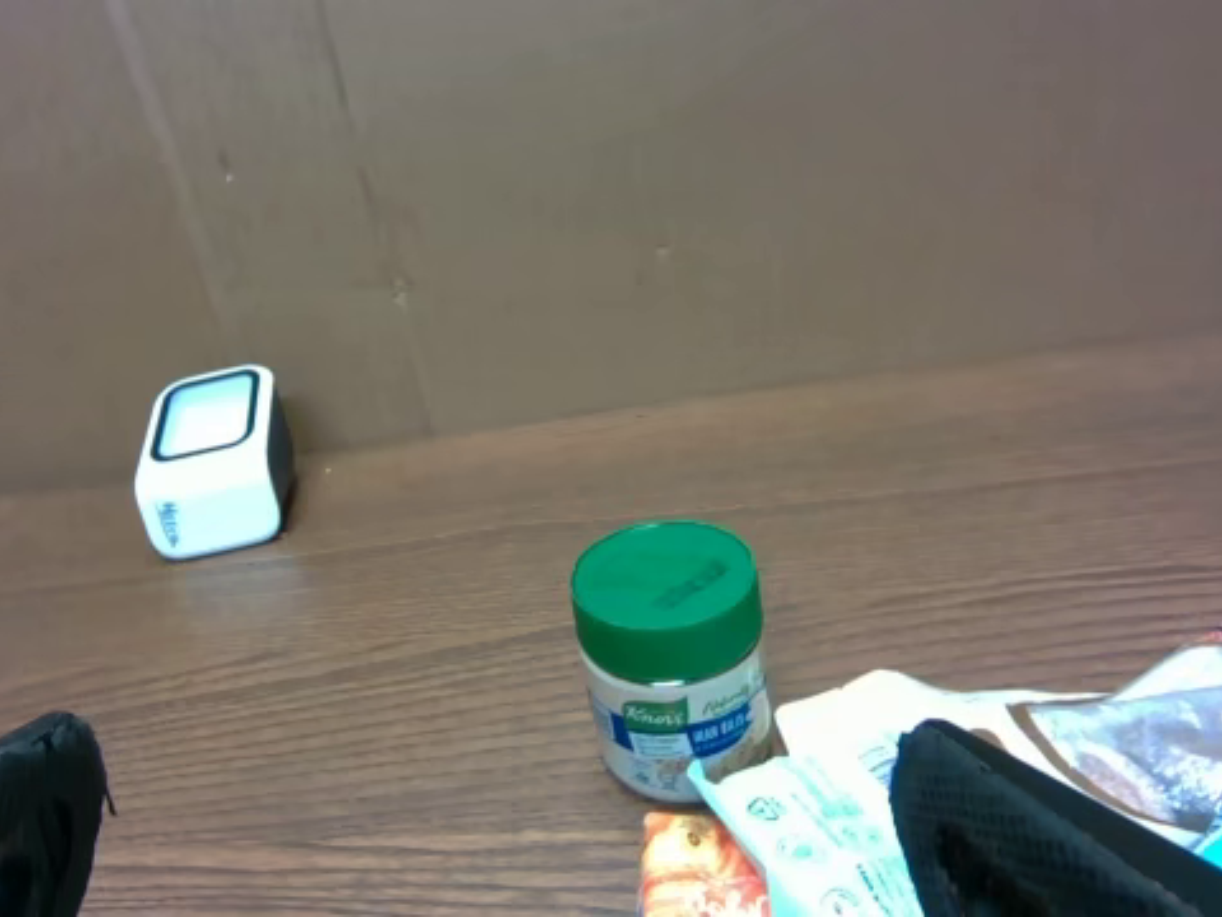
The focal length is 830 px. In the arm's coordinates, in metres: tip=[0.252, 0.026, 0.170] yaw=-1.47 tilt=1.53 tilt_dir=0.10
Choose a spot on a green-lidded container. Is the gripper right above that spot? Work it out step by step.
Green-lidded container: pixel (668, 582)
Spot straight below the gripper: below the image
Gap right in the image ≈ 0.036 m
Gap up in the image ≈ 0.162 m
Image right, in the arm's axes = (cos(yaw), sin(yaw)) = (cos(-1.47), sin(-1.47)) = (0.101, -0.995)
Image up, in the arm's axes = (-sin(yaw), cos(yaw)) = (0.995, 0.101)
Move = gap right × image right + gap up × image up = 0.036 × (0.101, -0.995) + 0.162 × (0.995, 0.101) = (0.165, -0.019) m
New position = tip + move = (0.252, 0.026) + (0.165, -0.019) = (0.417, 0.007) m
Distance to move = √(0.165² + (-0.019)²) = 0.166 m
Lined up (within 0.02 m)? 0.166 ≥ 0.02, so no
